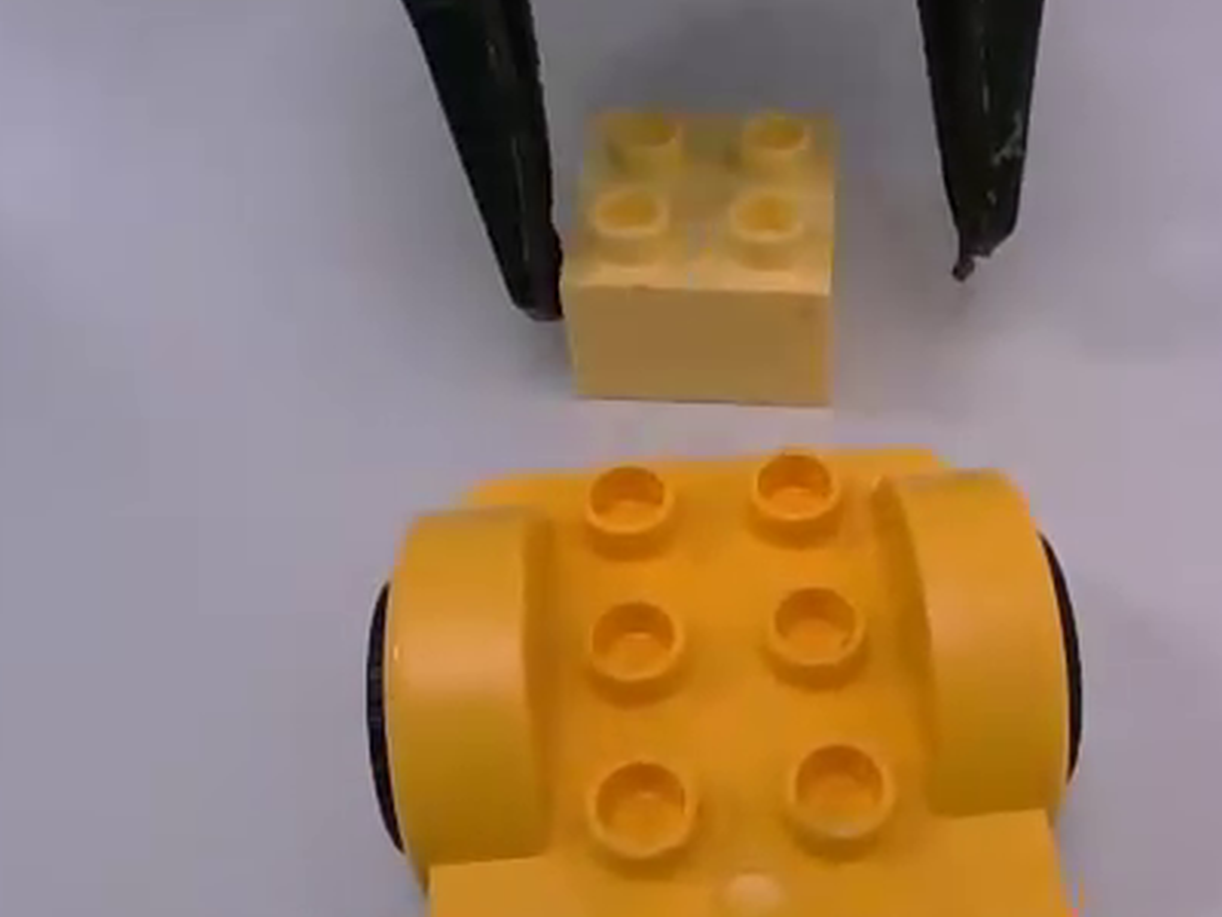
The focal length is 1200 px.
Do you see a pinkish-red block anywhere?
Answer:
No.
